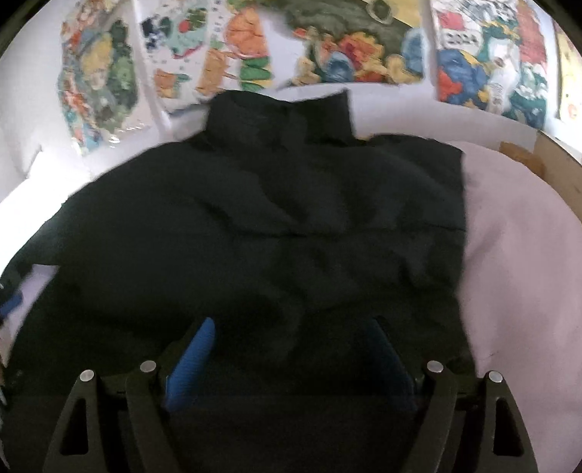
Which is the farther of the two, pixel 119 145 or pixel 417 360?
pixel 119 145

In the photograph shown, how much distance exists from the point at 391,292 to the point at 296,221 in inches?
3.64

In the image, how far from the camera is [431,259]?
14.8cm

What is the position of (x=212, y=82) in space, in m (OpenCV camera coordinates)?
(-0.148, -0.299, 0.362)

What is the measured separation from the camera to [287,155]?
28.1 centimetres

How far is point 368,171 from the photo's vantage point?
21.4 centimetres

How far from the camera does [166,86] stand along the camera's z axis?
374 mm

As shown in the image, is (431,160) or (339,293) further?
(431,160)

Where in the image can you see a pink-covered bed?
(525,256)

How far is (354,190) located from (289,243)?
7.9 centimetres

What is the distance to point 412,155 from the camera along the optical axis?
214mm

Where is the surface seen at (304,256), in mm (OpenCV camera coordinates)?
(10, 15, 171)

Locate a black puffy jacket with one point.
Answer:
[295, 226]

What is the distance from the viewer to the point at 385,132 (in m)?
0.365

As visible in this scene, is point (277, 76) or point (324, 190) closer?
point (324, 190)

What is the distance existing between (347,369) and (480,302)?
115 mm

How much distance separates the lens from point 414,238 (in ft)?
0.529

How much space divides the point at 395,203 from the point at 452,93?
0.969ft

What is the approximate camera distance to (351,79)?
0.320 m
